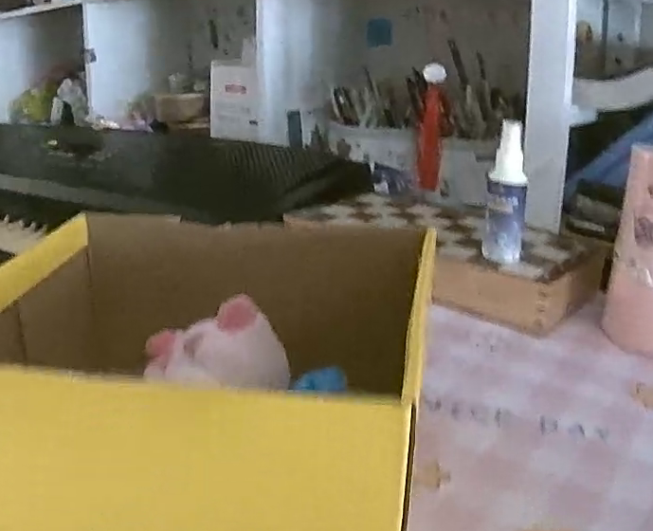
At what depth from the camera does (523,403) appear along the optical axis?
458mm

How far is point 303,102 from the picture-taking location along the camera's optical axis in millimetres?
1000

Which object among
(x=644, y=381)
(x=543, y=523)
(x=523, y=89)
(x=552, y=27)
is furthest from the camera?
(x=523, y=89)

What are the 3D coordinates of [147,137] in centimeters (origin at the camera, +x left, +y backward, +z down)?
(26.0, -101.1, -19.3)

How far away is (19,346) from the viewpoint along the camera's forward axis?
1.262ft

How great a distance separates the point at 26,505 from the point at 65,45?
1373 mm

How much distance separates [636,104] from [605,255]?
0.507 feet

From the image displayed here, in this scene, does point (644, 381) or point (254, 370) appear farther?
point (644, 381)

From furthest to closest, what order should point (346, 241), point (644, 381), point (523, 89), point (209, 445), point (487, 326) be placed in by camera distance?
point (523, 89)
point (487, 326)
point (644, 381)
point (346, 241)
point (209, 445)

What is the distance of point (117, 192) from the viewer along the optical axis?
2.768 feet

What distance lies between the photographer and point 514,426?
17.06 inches

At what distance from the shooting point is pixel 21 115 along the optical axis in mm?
1350

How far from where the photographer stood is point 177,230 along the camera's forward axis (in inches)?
17.79

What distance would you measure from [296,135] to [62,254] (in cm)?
60.4

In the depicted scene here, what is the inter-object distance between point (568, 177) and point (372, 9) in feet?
1.656

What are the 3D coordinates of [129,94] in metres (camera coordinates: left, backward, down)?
(0.346, -1.209, -0.314)

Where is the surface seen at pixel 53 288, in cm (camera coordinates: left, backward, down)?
(17.1, -42.4, 1.0)

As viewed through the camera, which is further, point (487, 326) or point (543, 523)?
point (487, 326)

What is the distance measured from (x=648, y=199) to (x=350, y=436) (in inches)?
14.72

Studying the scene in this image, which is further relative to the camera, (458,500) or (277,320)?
(277,320)

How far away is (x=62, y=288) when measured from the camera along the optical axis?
43.4 centimetres

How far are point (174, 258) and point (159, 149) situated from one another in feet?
1.760

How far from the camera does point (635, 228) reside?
1.705 ft
